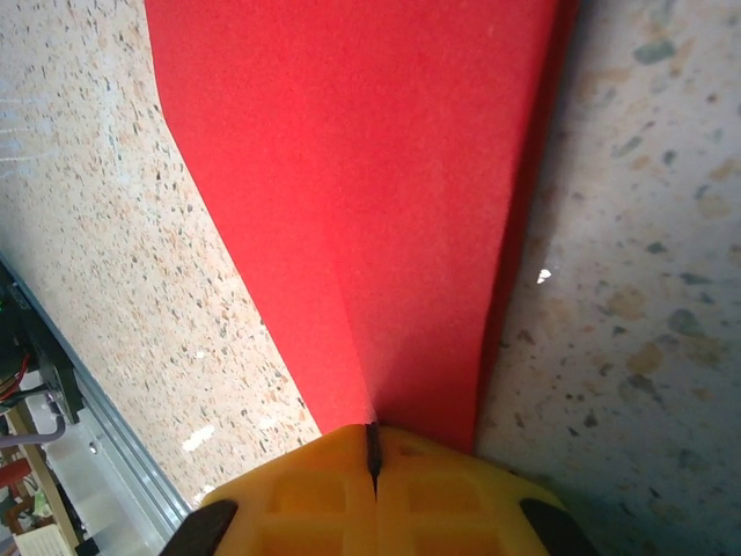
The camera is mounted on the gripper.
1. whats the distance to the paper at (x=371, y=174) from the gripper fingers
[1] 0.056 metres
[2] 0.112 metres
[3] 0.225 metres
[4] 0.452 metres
1
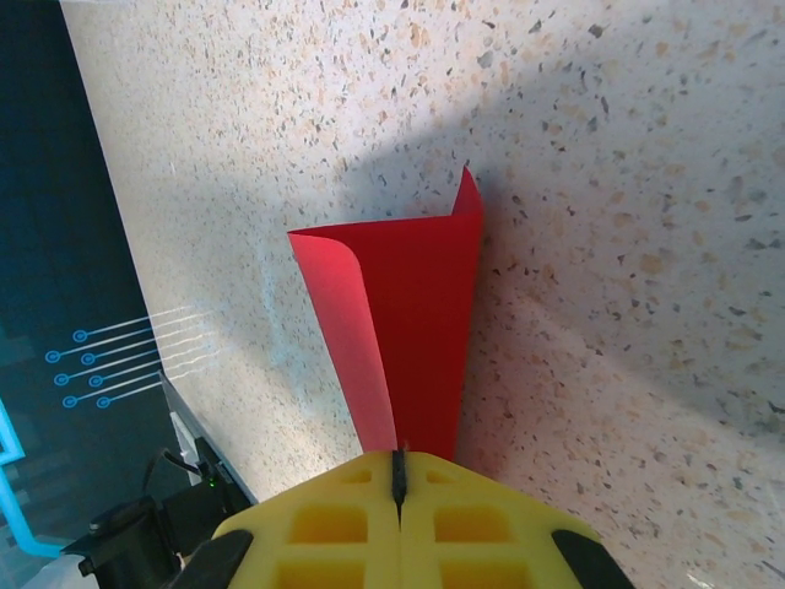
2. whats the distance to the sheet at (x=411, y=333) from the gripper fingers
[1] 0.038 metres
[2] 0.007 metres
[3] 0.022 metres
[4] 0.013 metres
1
